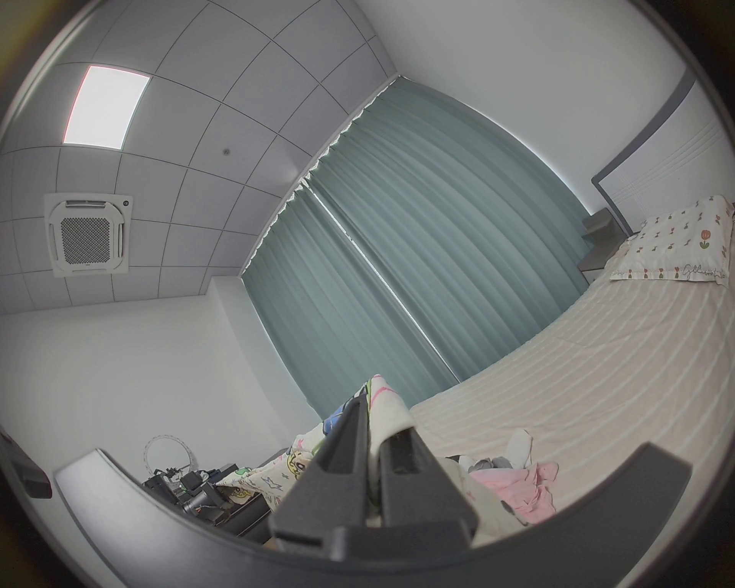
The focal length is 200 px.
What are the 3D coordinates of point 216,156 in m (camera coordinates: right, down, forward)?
(-1.302, -1.189, 1.229)

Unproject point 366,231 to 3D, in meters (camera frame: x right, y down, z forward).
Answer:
(-0.001, -0.557, 1.717)

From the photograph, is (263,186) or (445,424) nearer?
(445,424)

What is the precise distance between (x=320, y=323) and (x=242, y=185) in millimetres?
1647

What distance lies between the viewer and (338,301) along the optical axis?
1899 millimetres

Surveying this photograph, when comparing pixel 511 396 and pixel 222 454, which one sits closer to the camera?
pixel 511 396

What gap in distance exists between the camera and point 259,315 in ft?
8.208

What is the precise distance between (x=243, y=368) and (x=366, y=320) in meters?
1.623

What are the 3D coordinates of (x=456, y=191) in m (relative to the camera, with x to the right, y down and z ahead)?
(0.691, -0.792, 1.355)

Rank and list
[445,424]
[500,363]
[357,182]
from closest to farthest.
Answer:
[445,424]
[500,363]
[357,182]

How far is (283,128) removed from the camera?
1416 millimetres

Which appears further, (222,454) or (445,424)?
(222,454)

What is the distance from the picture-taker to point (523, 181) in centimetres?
112.1

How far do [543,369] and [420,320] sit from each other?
3.149 ft

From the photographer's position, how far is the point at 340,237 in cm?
184.5

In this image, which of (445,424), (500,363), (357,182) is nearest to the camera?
(445,424)

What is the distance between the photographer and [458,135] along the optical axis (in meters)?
1.285

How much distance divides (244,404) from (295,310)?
133.2 cm

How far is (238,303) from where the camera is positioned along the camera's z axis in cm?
239.4

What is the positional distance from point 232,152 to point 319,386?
2.510 metres

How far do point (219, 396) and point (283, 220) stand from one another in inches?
87.33

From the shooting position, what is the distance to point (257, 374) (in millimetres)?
1994

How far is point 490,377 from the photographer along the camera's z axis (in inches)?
38.54
